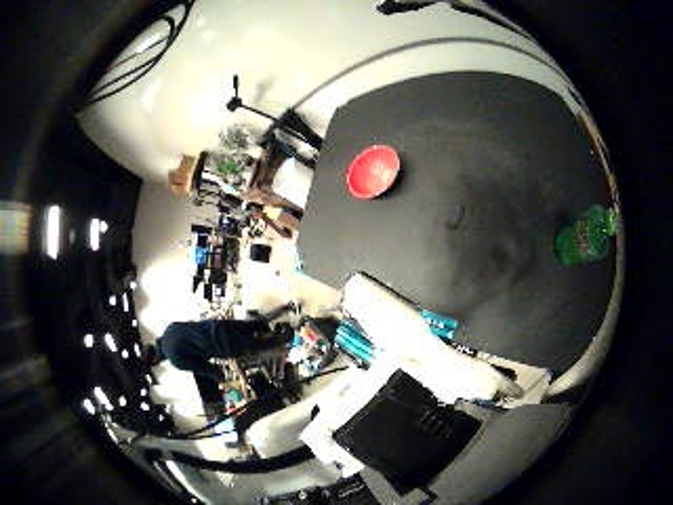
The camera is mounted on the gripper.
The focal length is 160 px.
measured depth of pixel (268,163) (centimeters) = 116.8
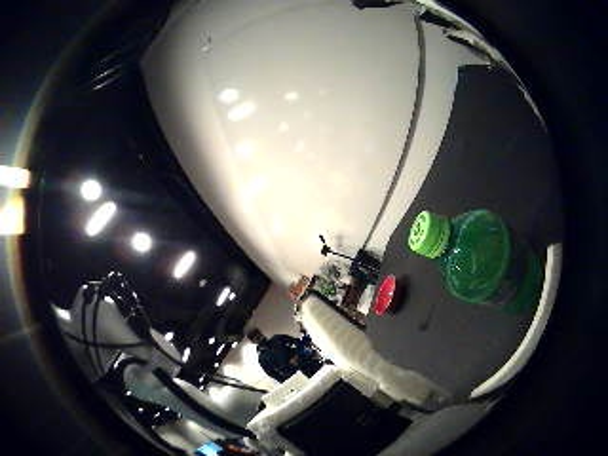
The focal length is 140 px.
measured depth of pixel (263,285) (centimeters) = 525.2
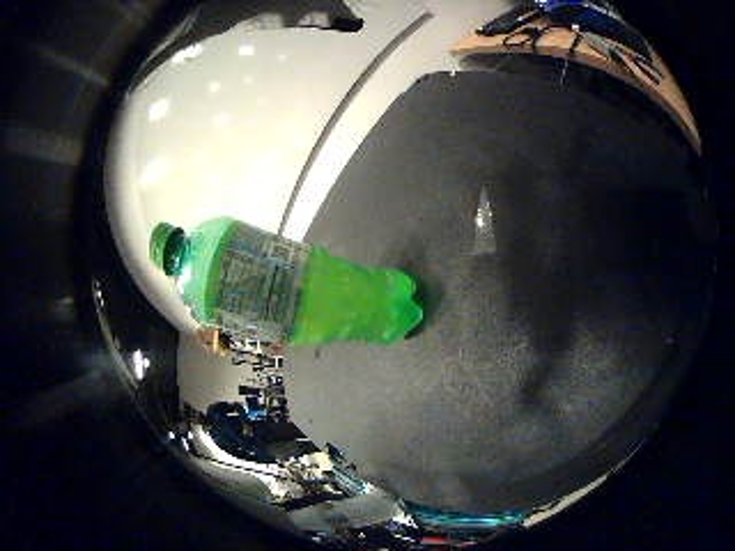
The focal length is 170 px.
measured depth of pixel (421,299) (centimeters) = 16.7
